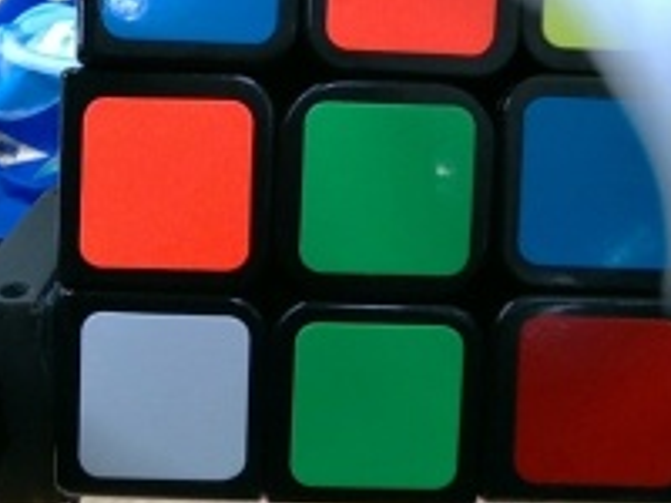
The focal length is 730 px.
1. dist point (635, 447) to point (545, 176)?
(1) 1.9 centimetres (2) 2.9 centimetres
2
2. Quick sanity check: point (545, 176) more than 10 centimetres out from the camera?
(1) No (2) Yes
1
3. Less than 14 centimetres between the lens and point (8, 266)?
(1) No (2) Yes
2
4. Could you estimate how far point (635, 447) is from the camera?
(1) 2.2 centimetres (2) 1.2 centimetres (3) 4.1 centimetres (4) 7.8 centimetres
4
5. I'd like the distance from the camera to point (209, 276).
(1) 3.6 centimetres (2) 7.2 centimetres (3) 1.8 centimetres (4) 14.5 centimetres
2
